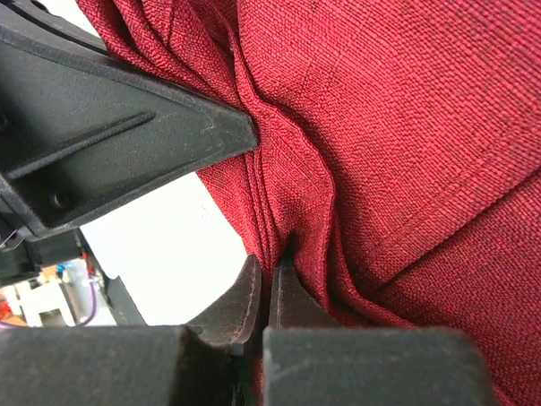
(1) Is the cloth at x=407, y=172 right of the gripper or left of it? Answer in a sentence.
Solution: To reach the cloth at x=407, y=172, the hand has to go right.
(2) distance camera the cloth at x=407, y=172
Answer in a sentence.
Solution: The distance from the camera to the cloth at x=407, y=172 is 9.5 centimetres.
